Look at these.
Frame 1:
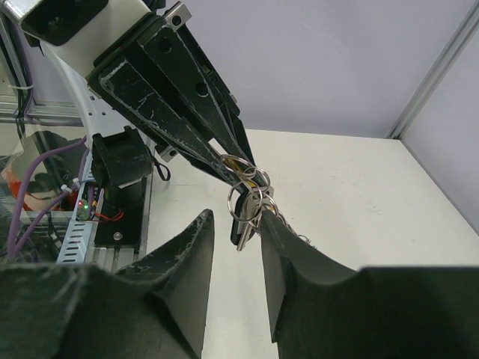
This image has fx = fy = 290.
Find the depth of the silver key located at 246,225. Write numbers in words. One hundred ninety millimetres
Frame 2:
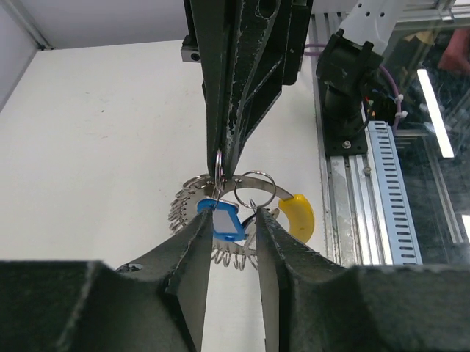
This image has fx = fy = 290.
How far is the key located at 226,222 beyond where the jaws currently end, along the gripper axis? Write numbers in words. Nine millimetres
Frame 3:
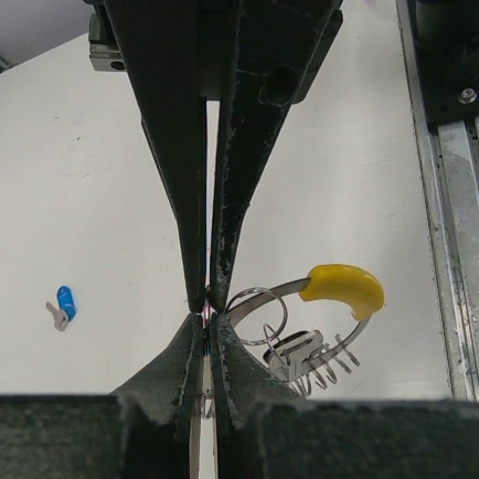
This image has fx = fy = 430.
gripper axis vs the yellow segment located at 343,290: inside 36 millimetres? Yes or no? No
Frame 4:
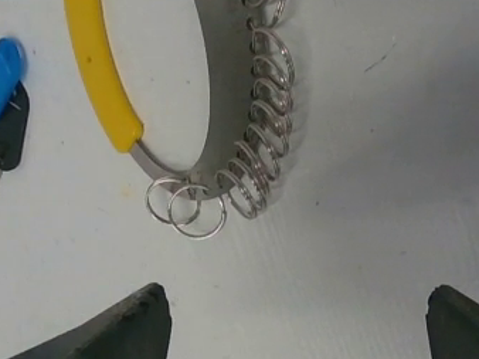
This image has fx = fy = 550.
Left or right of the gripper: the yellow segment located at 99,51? Left
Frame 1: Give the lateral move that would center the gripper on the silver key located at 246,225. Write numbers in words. Five millimetres right
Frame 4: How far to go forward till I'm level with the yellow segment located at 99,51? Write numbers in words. One hundred twenty-three millimetres
